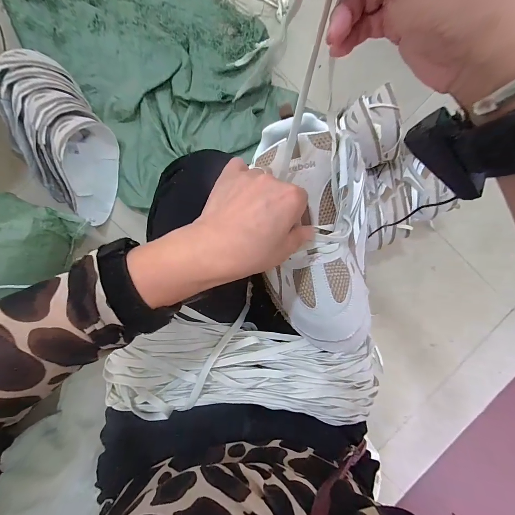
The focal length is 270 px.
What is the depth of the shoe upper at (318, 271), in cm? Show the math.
Endpoints: (306, 112), (332, 351)
Real size ≈ 25.9 cm
Size in the image = √((332 − 306)² + (351 − 112)²) = 240 px
Distance from the camera = focal length × real size / size in the image = 270 × 25.9 / 240 = 29.1 cm
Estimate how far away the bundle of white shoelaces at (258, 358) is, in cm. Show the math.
Endpoints: (104, 362), (375, 369)
Real size ≈ 31.6 cm
Size in the image = √((375 − 104)² + (369 − 362)²) = 271 px
Distance from the camera = focal length × real size / size in the image = 270 × 31.6 / 271 = 31.5 cm
